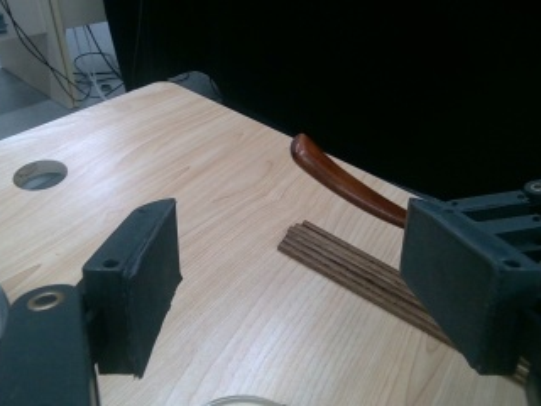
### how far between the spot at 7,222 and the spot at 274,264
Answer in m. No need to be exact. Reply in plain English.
Between the spot at 7,222 and the spot at 274,264, the distance is 0.24 m.

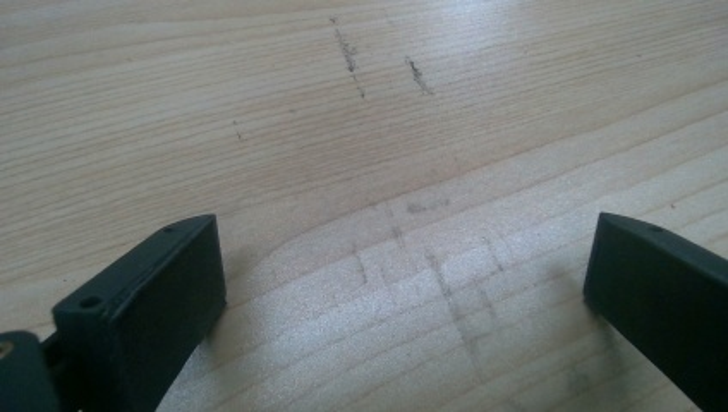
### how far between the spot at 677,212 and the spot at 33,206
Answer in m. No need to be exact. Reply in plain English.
Between the spot at 677,212 and the spot at 33,206, the distance is 0.19 m.

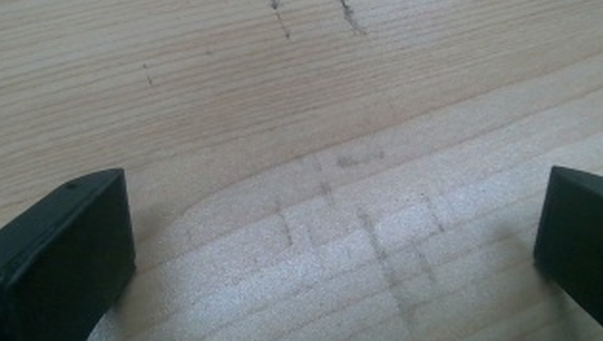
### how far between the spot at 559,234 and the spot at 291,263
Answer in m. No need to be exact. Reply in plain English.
Between the spot at 559,234 and the spot at 291,263, the distance is 0.06 m.

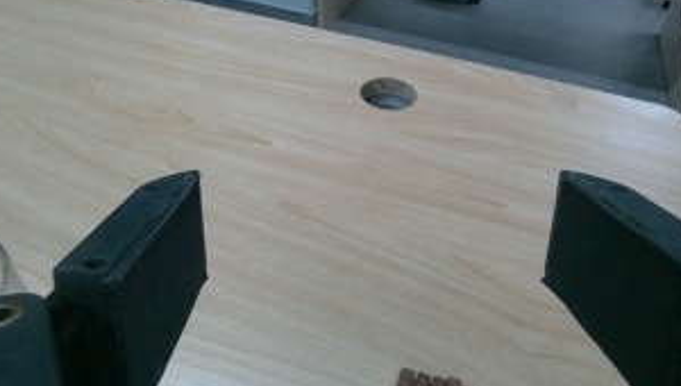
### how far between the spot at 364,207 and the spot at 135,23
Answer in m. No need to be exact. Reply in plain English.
Between the spot at 364,207 and the spot at 135,23, the distance is 0.34 m.

